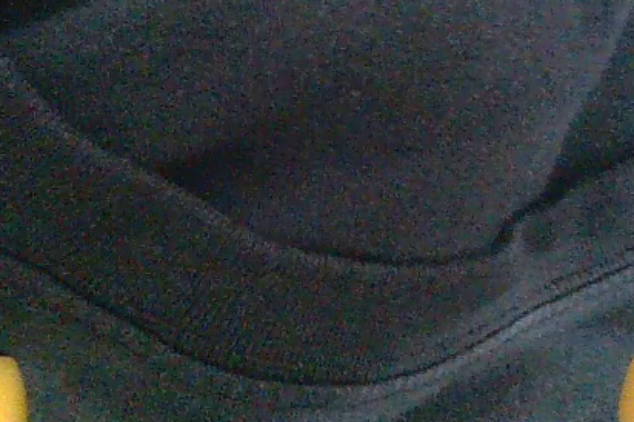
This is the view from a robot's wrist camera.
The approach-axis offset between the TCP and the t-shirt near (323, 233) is 0.8 centimetres.
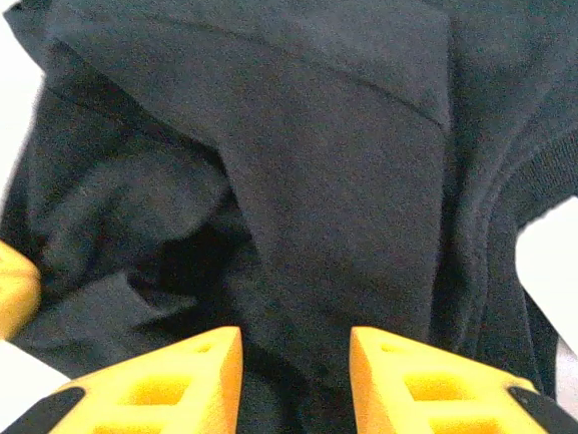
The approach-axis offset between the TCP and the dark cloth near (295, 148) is 3.6 centimetres.
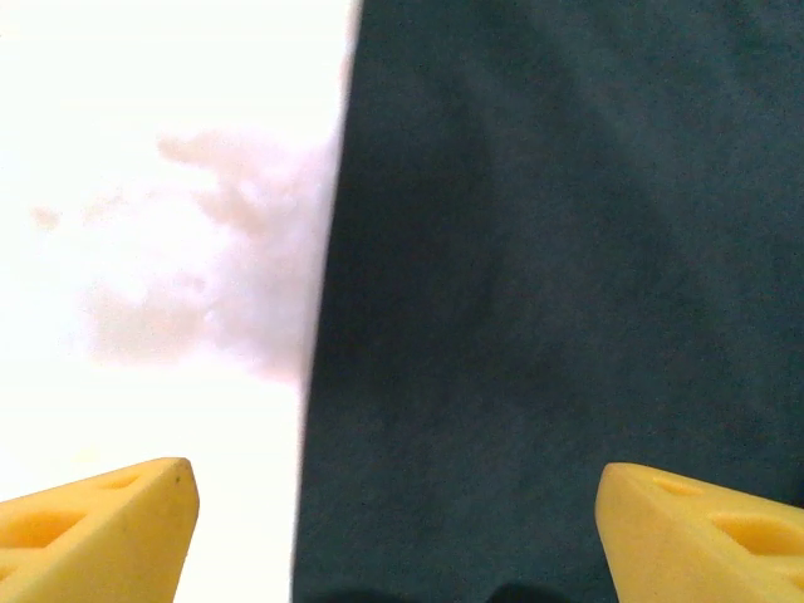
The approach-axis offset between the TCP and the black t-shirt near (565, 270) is 12.2 centimetres.
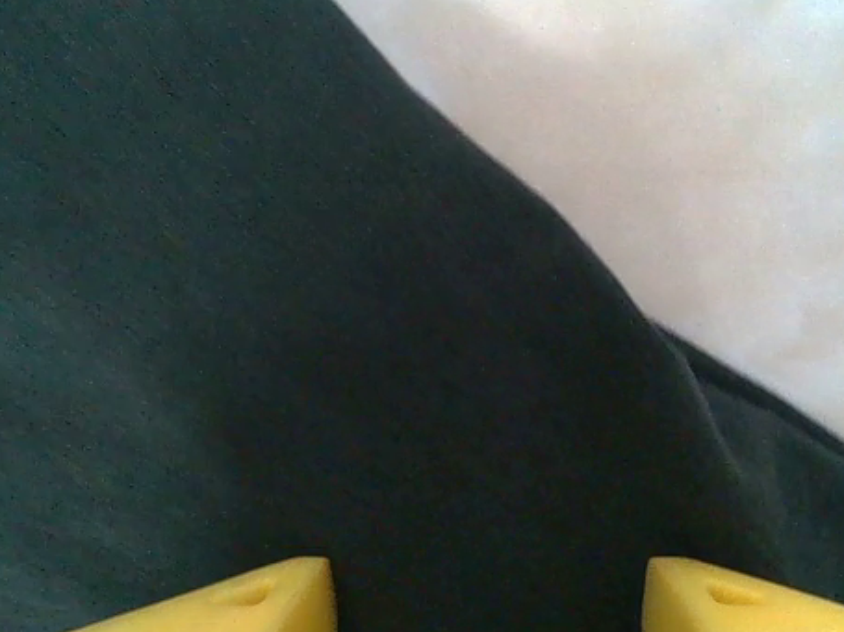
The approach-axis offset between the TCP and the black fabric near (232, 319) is 2.3 centimetres.
